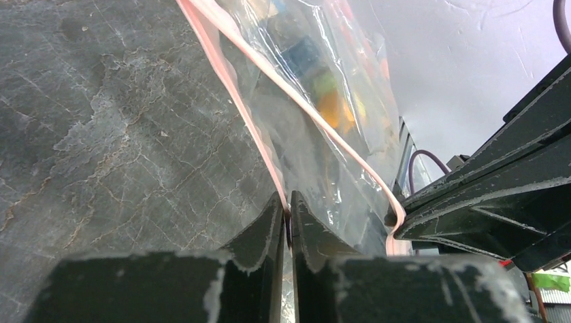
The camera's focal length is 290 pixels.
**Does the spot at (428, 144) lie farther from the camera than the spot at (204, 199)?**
yes

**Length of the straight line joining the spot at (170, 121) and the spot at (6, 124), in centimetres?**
8.4

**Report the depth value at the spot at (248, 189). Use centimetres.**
24.3

